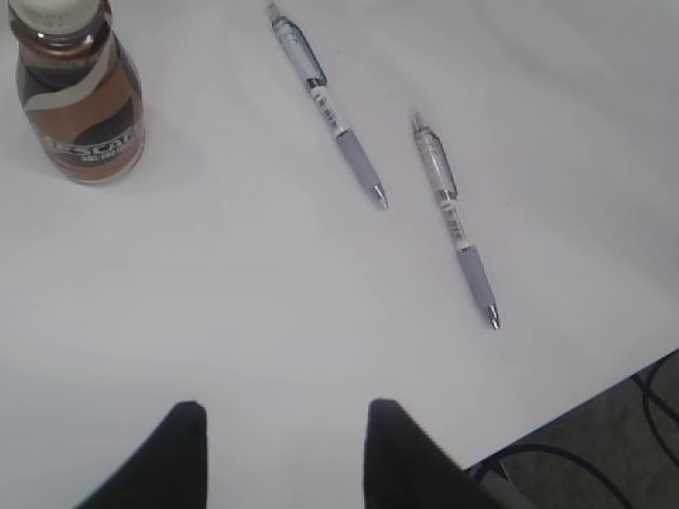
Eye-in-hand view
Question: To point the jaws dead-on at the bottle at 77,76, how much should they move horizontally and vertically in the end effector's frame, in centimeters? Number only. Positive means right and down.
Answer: (-8.6, -5.9)

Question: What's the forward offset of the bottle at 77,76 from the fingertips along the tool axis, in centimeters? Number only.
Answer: 17.1

